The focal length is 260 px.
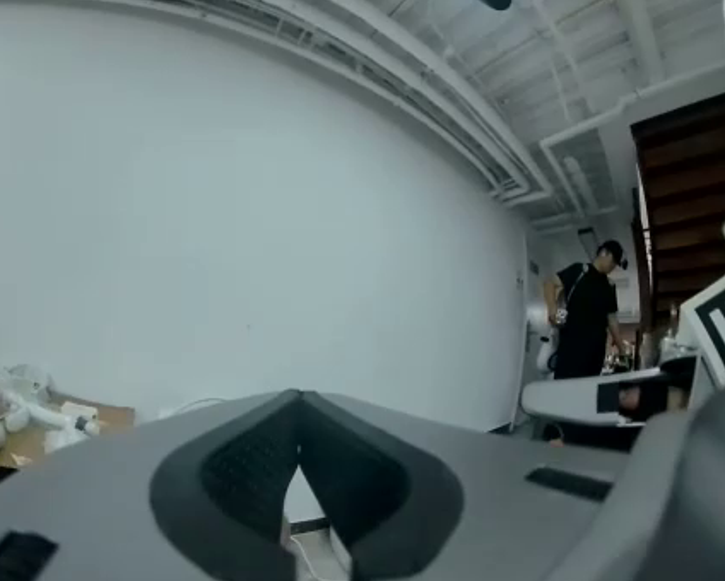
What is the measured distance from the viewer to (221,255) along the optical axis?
2.924 feet

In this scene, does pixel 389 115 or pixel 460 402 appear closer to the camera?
pixel 389 115

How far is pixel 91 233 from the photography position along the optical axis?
57.4 centimetres

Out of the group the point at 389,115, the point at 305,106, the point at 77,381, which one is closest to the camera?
the point at 77,381

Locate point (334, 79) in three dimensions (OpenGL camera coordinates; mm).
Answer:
(-107, 1315, -1320)

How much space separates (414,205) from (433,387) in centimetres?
115.7

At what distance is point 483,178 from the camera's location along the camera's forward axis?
2.331 meters

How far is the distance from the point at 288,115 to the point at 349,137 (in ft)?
1.261

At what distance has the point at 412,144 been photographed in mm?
1704

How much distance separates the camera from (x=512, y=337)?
2.470 metres

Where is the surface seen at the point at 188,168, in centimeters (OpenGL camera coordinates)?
(-67.7, 49.7, -80.6)

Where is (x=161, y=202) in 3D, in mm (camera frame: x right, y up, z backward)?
(-744, 334, -742)

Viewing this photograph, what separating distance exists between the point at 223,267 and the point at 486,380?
2165mm

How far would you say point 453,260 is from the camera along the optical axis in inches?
73.17

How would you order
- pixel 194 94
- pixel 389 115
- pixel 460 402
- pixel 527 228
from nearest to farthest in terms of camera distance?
pixel 194 94 < pixel 389 115 < pixel 460 402 < pixel 527 228

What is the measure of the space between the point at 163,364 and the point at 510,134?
2499 millimetres

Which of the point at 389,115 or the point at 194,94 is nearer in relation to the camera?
the point at 194,94

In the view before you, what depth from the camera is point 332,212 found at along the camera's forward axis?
1234 millimetres

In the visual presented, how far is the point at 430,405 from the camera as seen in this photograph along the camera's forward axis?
163.8cm

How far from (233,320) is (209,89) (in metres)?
1.087

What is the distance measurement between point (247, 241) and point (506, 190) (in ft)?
7.909

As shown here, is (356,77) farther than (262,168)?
Yes

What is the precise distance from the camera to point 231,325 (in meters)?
0.908
